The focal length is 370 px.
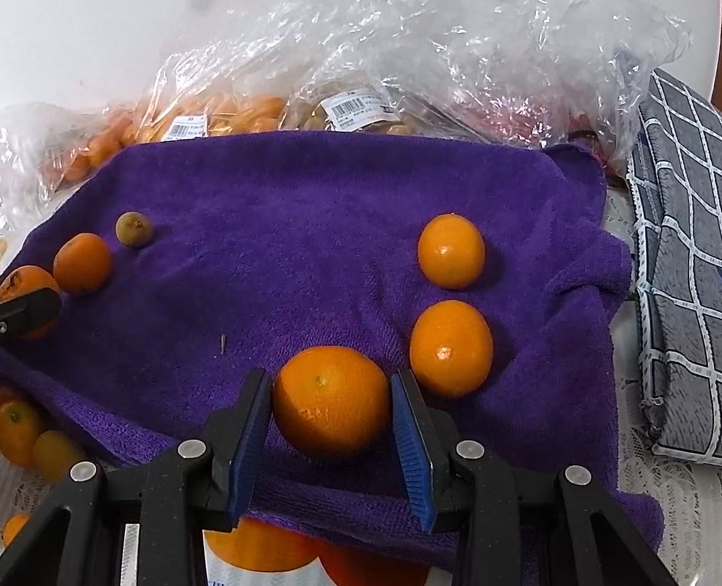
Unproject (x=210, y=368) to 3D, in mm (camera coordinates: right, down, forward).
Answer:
(-65, 33, 149)

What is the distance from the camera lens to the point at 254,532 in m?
0.108

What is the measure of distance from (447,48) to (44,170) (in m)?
0.397

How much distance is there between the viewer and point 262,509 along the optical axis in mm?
87

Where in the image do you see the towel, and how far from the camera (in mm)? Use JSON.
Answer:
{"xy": [324, 213], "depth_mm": 214}

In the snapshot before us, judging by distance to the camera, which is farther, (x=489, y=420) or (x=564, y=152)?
(x=564, y=152)

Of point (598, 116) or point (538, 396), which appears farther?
point (598, 116)

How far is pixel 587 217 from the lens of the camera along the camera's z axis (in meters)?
0.150

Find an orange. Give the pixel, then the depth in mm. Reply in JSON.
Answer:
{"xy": [332, 400], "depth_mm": 106}

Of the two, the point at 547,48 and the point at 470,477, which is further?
the point at 547,48

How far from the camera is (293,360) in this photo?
12.0 centimetres

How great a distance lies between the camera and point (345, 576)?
0.097 metres

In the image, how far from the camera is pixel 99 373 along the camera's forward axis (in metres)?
0.146

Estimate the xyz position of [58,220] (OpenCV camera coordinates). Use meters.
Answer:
(-0.217, -0.052, 0.197)

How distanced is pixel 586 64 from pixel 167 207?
0.307m

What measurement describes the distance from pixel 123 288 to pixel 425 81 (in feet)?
0.823

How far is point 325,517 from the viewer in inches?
3.26

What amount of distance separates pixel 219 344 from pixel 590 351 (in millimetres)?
152

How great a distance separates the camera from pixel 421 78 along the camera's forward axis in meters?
0.241

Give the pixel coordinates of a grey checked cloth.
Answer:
(715, 261)
